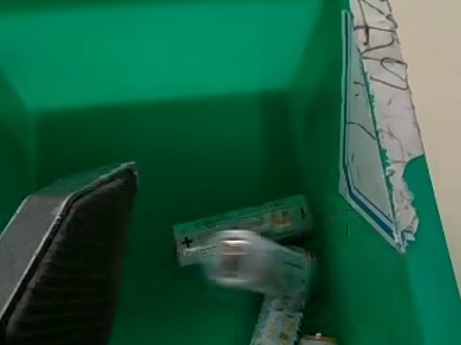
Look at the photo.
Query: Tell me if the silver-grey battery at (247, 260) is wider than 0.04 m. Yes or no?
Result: No
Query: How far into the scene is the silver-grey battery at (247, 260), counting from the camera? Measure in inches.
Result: 7.1 in.
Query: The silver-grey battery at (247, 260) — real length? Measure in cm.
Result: around 3.5 cm
